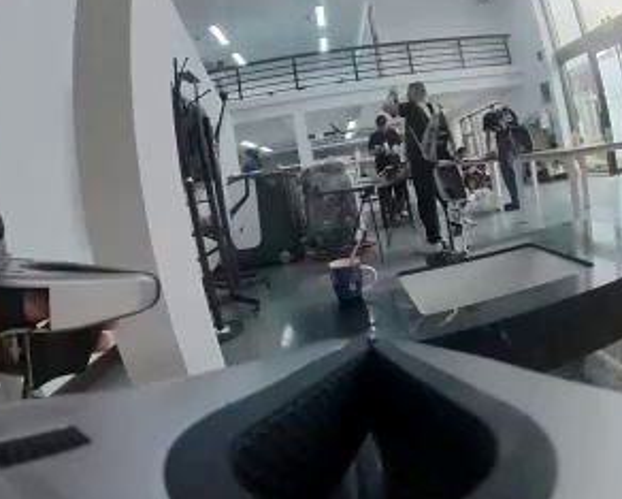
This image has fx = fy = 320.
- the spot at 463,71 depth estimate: 4.45m
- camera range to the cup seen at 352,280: 0.77m
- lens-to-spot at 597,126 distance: 3.41m
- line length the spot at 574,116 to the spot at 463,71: 2.06m
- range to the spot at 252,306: 2.25m
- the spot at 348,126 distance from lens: 5.00m
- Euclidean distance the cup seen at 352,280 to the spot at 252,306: 1.59m
